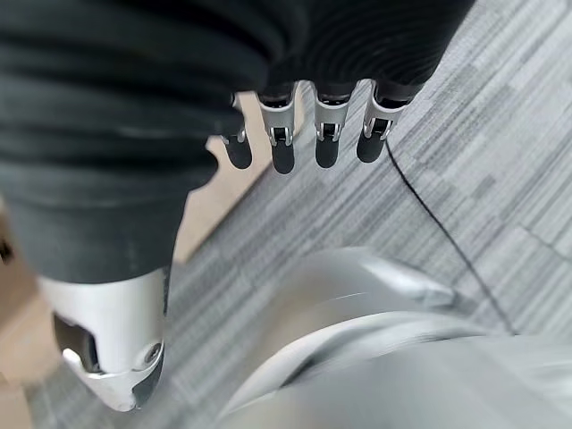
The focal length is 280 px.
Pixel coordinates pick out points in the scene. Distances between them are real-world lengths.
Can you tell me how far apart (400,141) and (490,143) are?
0.196m

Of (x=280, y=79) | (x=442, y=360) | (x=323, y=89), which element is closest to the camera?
(x=280, y=79)

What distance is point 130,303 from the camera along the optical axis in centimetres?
7.9

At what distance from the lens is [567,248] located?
0.578 metres

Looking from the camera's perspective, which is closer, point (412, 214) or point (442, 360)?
point (442, 360)

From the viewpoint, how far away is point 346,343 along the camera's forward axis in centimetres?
19.5

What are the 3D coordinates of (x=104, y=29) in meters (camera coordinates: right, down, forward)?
(-0.026, -0.030, 0.043)

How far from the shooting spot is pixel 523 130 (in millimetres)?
642

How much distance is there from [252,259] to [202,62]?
587mm

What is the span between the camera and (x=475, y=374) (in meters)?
0.163

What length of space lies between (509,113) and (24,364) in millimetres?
1176

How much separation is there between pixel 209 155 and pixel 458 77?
0.846 meters

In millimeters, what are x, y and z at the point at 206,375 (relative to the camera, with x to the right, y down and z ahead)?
(-137, 305, 584)

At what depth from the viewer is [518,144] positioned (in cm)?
63.7

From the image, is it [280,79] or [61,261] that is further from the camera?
[280,79]

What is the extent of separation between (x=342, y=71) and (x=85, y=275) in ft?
0.299

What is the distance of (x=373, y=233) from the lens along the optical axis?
0.620 metres

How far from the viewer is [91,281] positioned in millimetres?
69

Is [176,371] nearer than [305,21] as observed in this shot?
No

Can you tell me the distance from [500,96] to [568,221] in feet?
1.047

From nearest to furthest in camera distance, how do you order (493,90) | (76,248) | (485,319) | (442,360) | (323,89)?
(76,248) < (323,89) < (442,360) < (485,319) < (493,90)

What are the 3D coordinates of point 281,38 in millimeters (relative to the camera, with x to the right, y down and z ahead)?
(2, -42, 63)

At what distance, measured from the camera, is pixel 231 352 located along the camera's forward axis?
1.936ft
